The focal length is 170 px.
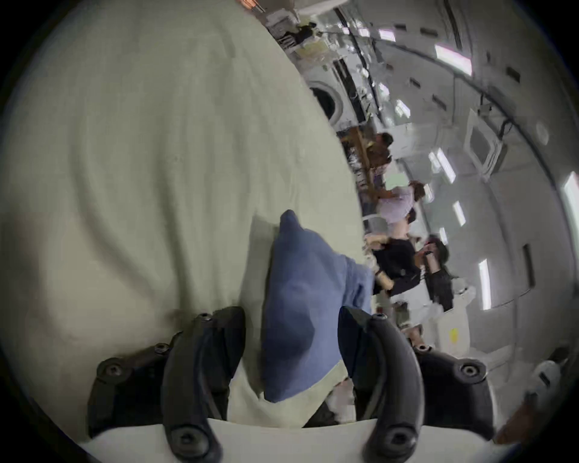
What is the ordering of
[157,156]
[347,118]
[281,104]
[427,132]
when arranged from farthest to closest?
[427,132] > [347,118] > [281,104] > [157,156]

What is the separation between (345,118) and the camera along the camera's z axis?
112.9 cm

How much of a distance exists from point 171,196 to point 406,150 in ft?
25.188

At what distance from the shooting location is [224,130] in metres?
0.166

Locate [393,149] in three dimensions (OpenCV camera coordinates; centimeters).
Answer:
(406.7, -323.1, 541.2)

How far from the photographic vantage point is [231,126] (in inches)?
7.00

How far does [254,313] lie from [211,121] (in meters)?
0.208

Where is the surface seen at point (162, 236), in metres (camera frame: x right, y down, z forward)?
(-0.086, 0.003, 0.095)

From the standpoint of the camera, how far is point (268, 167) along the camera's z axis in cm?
23.8

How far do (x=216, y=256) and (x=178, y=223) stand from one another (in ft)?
0.138

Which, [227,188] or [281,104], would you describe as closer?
[227,188]

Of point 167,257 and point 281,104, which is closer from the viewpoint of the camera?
point 167,257

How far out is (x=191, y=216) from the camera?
4.71 inches

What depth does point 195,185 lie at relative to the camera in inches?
5.01

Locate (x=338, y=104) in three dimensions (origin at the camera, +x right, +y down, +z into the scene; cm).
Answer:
(36.0, -95.1, 101.5)

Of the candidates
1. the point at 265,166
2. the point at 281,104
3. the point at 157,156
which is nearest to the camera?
the point at 157,156

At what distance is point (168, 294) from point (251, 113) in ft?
0.862

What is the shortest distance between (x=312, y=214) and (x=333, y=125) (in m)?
1.249

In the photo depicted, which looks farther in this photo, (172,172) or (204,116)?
(204,116)

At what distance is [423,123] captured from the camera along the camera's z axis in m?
4.479

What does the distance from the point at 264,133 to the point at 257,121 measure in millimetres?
23

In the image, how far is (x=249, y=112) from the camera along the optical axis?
0.715 ft

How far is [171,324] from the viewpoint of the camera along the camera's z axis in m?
0.085
